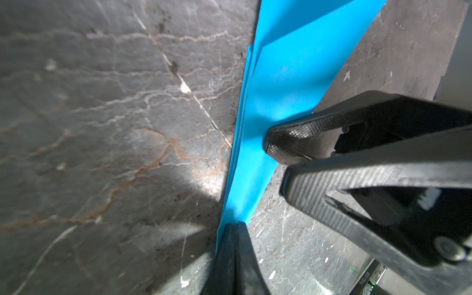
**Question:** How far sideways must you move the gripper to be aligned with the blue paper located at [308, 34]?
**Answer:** 1.5 in right

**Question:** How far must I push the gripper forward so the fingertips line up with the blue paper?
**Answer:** roughly 1.3 in

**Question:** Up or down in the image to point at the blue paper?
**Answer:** up

